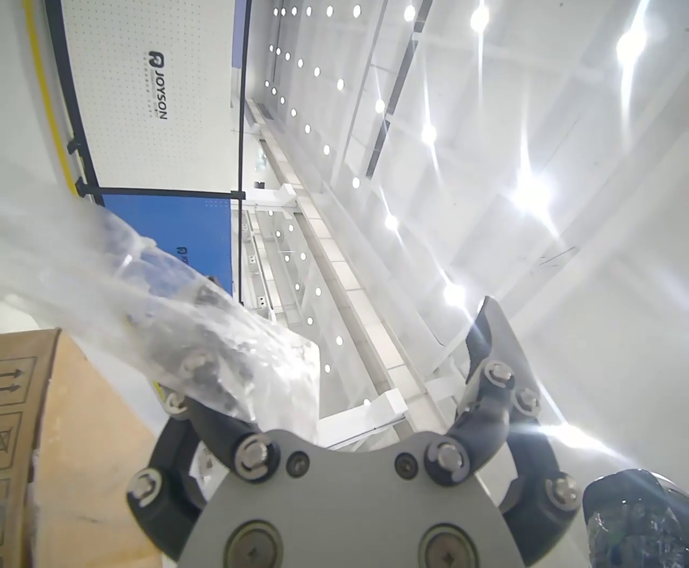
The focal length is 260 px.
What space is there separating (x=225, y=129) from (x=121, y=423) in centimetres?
217.1

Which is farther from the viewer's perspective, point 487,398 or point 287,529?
point 487,398

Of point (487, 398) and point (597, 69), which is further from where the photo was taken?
point (597, 69)

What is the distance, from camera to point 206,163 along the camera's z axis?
1951 millimetres

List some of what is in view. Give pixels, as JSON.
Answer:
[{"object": "box", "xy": [64, 458]}]

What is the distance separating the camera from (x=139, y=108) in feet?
5.125

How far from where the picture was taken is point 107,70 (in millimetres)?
1371

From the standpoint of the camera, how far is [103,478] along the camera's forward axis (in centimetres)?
19.6

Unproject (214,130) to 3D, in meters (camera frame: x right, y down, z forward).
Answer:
(-1.003, -1.124, 1.828)

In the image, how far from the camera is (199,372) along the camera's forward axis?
74mm

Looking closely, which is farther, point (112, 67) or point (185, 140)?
point (185, 140)

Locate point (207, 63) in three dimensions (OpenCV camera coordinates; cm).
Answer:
(-92.6, -141.5, 155.4)

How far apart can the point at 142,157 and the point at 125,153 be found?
0.346 feet

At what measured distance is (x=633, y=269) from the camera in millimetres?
2409

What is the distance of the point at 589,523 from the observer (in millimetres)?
371

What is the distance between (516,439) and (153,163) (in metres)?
2.471

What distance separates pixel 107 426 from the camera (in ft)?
0.726

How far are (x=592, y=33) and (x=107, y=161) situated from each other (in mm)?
4977
